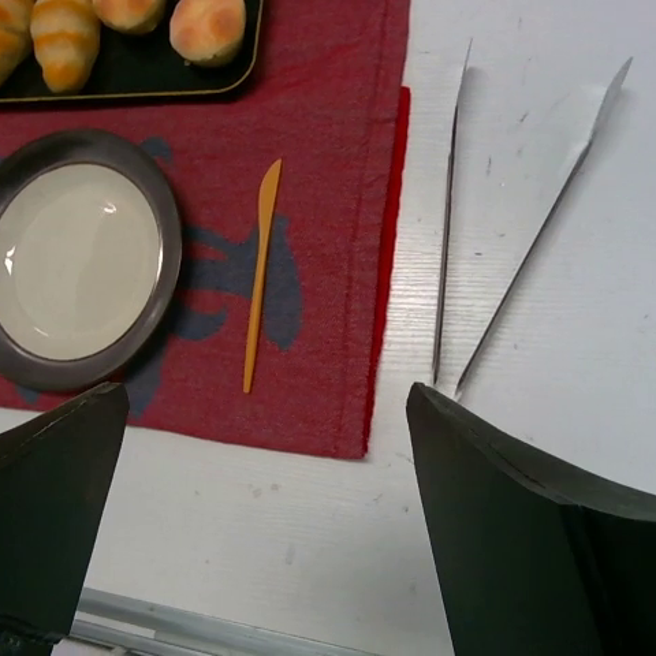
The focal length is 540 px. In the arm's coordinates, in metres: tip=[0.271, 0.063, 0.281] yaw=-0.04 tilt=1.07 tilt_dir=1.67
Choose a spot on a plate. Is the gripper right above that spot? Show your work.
Plate: at (67, 249)
Spot straight below the gripper: (365, 413)
Gap right in the picture ≈ -0.257 m
Gap up in the picture ≈ 0.142 m
Picture right, in the arm's axes = (cos(yaw), sin(yaw)) = (cos(-0.04), sin(-0.04)) = (0.999, -0.040)
Picture up, in the arm's axes = (-sin(yaw), cos(yaw)) = (0.040, 0.999)
Move = gap right × picture right + gap up × picture up = -0.257 × (0.999, -0.040) + 0.142 × (0.040, 0.999) = (-0.251, 0.152) m
New position = tip + move = (0.271, 0.063) + (-0.251, 0.152) = (0.020, 0.215) m
Length of the move = √((-0.251)² + 0.152²) = 0.293 m
Lined up (within 0.02 m)? 0.293 ≥ 0.02, so no
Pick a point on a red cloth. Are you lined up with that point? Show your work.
Red cloth: at (317, 108)
Spot straight below the gripper: (365, 413)
Gap right in the picture ≈ -0.034 m
Gap up in the picture ≈ 0.244 m
Picture right, in the arm's axes = (cos(yaw), sin(yaw)) = (cos(-0.04), sin(-0.04)) = (0.999, -0.040)
Picture up, in the arm's axes = (-sin(yaw), cos(yaw)) = (0.040, 0.999)
Move = gap right × picture right + gap up × picture up = -0.034 × (0.999, -0.040) + 0.244 × (0.040, 0.999) = (-0.024, 0.245) m
New position = tip + move = (0.271, 0.063) + (-0.024, 0.245) = (0.247, 0.308) m
Length of the move = √((-0.024)² + 0.245²) = 0.246 m
Lined up (within 0.02 m)? 0.246 ≥ 0.02, so no
